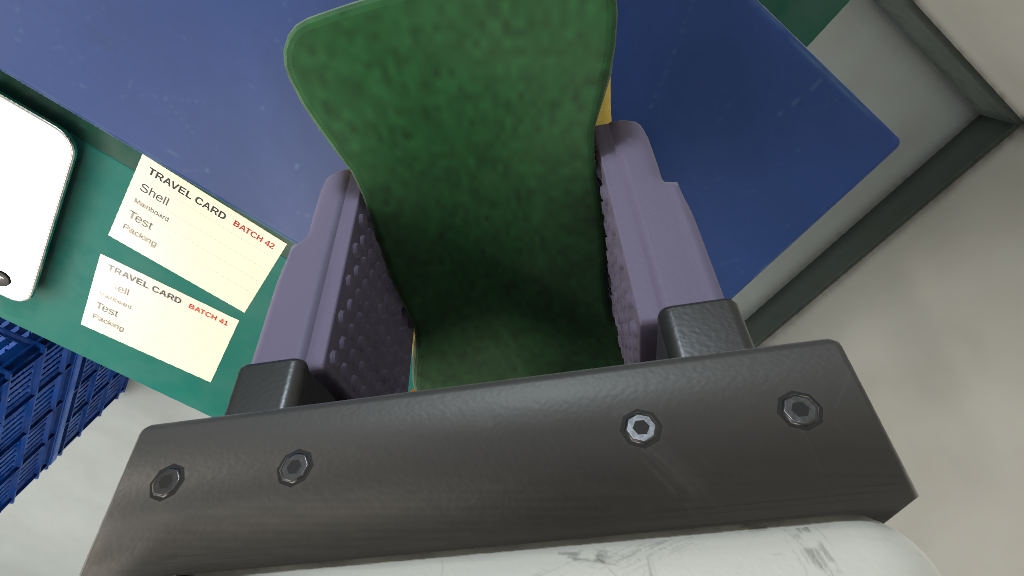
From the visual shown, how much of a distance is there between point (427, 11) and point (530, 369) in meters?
0.085

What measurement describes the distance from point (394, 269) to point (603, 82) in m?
0.059

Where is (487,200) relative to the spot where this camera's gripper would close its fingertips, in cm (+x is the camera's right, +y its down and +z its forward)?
(-0.1, 0.1, -1.7)

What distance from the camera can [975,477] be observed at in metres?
0.826

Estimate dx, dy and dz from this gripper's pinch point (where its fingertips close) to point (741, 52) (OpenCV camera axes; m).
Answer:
(0.076, -0.054, 0.036)

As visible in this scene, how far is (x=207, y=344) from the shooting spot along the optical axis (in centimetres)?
60.1

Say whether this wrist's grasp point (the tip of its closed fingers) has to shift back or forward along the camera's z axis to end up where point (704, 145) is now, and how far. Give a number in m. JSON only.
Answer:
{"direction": "forward", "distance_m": 0.050}

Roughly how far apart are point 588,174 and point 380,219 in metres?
0.045

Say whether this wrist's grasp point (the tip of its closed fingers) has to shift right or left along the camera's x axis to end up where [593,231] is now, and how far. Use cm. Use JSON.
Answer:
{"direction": "right", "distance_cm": 2.2}

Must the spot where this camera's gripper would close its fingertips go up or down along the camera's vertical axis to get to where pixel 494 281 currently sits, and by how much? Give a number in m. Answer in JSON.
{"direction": "down", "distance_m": 0.018}

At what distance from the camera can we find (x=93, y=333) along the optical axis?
59.9 cm

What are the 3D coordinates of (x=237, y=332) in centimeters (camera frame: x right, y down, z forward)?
(-30.7, 5.0, 59.3)

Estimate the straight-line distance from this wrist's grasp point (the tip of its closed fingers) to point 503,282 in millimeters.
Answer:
19

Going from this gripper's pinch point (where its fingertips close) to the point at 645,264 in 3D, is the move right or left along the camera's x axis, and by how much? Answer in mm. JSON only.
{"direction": "right", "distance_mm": 26}

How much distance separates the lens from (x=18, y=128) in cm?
46.8

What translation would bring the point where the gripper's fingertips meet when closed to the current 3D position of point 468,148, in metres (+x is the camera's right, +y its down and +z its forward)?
(-0.004, -0.009, -0.023)

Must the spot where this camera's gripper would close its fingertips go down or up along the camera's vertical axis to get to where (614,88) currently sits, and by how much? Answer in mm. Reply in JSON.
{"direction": "up", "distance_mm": 45}

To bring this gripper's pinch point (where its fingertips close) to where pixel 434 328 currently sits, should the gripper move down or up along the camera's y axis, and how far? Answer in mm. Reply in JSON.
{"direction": "down", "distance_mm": 29}

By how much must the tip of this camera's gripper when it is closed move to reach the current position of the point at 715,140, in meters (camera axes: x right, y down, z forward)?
(0.073, -0.030, 0.049)

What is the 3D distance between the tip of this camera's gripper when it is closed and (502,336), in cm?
3.2
